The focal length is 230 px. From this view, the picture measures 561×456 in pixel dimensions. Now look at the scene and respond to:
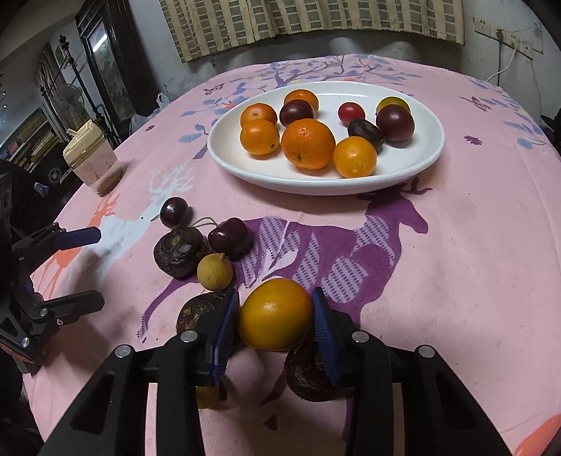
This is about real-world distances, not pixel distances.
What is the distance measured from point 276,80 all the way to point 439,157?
0.380 meters

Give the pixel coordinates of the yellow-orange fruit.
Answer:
(274, 319)

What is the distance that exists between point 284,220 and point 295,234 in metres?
0.017

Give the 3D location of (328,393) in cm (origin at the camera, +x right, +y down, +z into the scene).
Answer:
(2.1, 7.0, 7.7)

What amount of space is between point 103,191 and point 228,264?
326mm

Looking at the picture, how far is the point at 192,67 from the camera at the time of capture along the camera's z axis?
1.082 m

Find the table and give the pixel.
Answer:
(477,280)

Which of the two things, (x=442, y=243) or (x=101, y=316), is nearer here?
(x=442, y=243)

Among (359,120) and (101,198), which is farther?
(101,198)

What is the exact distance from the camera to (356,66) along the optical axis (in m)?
0.401

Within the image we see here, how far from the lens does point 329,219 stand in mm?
163

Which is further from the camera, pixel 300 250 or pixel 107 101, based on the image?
pixel 107 101

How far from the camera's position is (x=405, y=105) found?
0.199 m

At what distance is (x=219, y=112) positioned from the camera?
1.216 feet

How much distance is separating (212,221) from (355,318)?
13.7cm

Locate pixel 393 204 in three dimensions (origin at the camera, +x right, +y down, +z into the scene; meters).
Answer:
(0.086, -0.018, 0.158)

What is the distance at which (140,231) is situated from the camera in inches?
8.26

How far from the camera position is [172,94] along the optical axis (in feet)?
3.459

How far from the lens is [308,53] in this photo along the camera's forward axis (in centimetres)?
83.3
